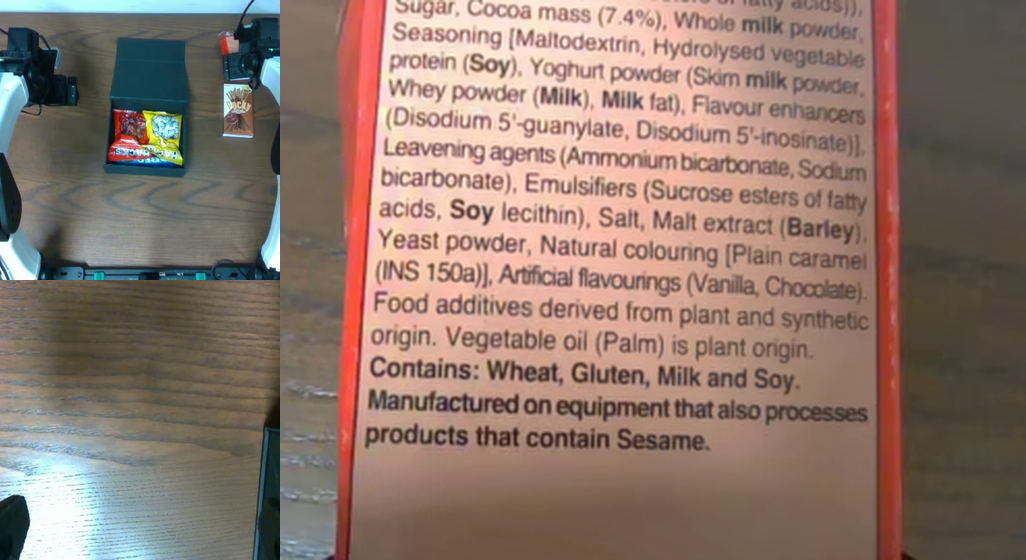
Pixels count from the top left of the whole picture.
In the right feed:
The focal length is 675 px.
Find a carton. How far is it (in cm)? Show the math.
Position in the image: (620, 301)
Edges: (343, 362), (898, 362)
Apparent size = 898 - 343 = 555 px
Actual size ~ 6.0 cm
Depth = focal length * actual size / apparent size = 675 * 6.0 / 555 = 7.3 cm
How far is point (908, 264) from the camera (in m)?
0.116
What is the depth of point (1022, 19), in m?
0.120
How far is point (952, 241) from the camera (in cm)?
11.6
